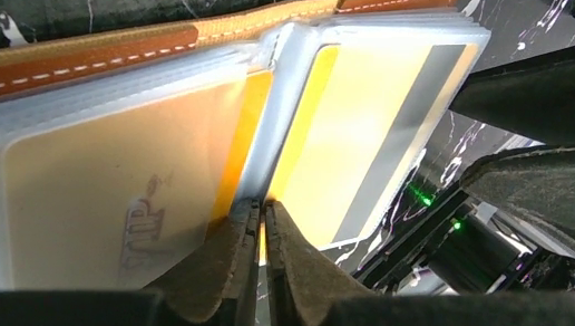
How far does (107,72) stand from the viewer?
0.252 feet

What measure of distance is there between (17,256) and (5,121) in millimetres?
26

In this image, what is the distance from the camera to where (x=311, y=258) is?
0.095 meters

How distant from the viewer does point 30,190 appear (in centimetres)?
7.2

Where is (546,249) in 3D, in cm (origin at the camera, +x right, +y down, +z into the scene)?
(20.9, 7.0, 39.9)

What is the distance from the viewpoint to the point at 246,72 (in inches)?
3.80

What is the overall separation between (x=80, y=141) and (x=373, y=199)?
11.7 cm

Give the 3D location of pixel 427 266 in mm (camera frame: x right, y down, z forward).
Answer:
(123, 91, 435)

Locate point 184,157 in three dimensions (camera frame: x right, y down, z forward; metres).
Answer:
(-0.021, -0.001, 0.096)

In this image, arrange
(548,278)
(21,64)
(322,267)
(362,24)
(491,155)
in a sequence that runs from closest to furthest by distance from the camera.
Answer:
(21,64) → (322,267) → (362,24) → (491,155) → (548,278)

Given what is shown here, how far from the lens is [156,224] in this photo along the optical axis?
4.04 inches

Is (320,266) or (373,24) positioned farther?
(373,24)

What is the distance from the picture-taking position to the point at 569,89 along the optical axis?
0.503 ft

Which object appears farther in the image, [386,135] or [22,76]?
[386,135]

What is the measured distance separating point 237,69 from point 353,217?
0.313ft

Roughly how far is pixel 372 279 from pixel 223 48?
1.049ft

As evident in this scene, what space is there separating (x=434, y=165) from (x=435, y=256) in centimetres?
15.2

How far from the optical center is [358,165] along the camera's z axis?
5.96 inches

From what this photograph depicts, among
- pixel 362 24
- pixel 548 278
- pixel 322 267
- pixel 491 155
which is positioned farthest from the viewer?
pixel 548 278

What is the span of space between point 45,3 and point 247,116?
0.048m

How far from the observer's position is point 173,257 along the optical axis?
116mm

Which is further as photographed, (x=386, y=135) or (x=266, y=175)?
(x=386, y=135)

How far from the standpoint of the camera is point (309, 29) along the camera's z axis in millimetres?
104
